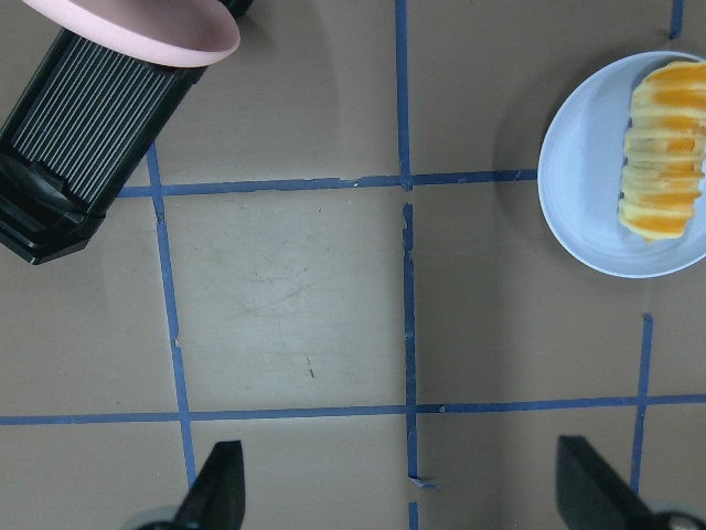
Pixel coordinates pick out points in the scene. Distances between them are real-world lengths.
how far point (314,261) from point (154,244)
around 0.159 m
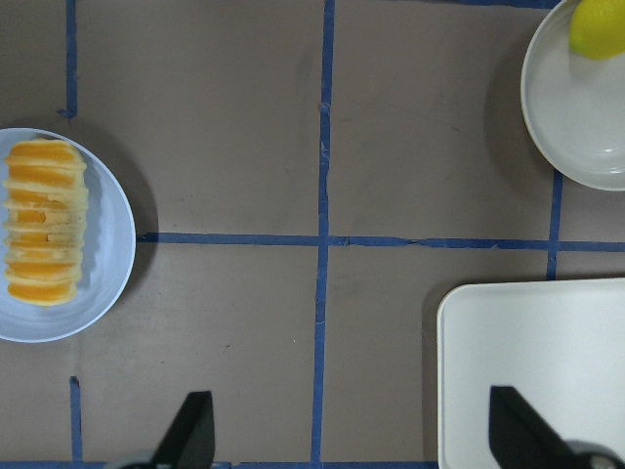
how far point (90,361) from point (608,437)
around 0.555 m
